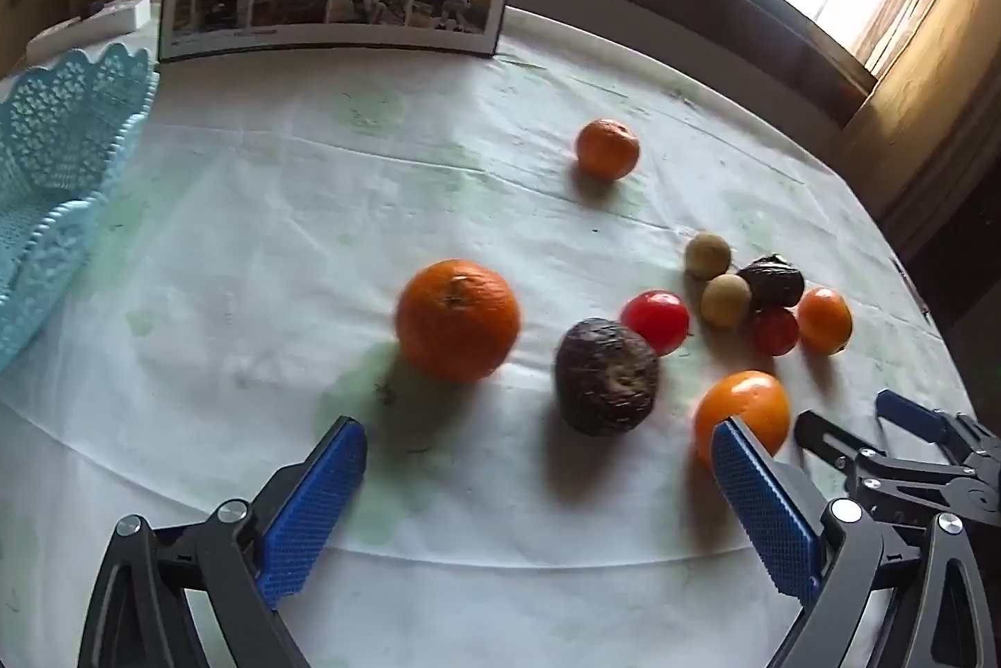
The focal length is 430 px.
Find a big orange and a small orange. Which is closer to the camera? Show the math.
Big orange: pixel (457, 321), depth: about 11.8 cm
Small orange: pixel (607, 149), depth: about 23.4 cm
Depths: 11.8 < 23.4
Answer: big orange
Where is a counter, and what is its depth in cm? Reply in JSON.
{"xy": [470, 611], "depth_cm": 9.4}
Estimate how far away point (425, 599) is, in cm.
9.3
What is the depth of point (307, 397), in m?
0.116
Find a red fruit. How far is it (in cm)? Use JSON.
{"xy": [655, 321], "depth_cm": 15.9}
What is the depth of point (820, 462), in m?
0.171
